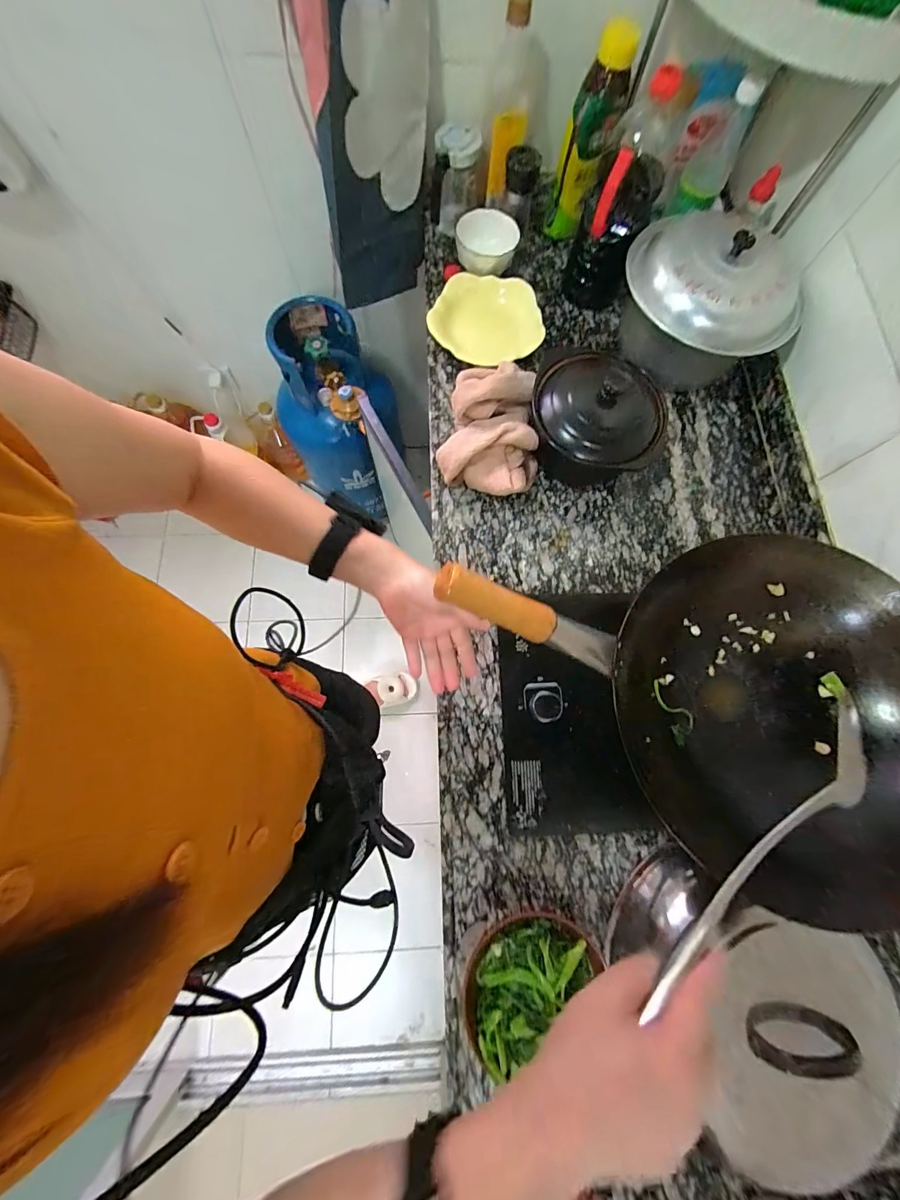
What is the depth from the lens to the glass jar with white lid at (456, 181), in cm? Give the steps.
Edges: (448, 124), (451, 238)
Actual size across the line of sight ~ 20.8 cm
Size in the image = sqrt((451 - 448)**2 + (238 - 124)**2) = 114 px
Focal length ~ 390 px
Depth = focal length * actual size / size in the image = 390 * 20.8 / 114 = 71.2 cm
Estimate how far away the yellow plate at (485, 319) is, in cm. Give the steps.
Edges: (426, 319), (543, 320)
Actual size across the line of sight ~ 20.8 cm
Size in the image = sqrt((543 - 426)**2 + (320 - 319)**2) = 117 px
Depth = focal length * actual size / size in the image = 390 * 20.8 / 117 = 69.3 cm
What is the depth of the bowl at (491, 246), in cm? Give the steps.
Edges: (484, 207), (484, 276)
Actual size across the line of sight ~ 12.5 cm
Size in the image = 276 - 207 = 69 px
Depth = focal length * actual size / size in the image = 390 * 12.5 / 69 = 70.7 cm
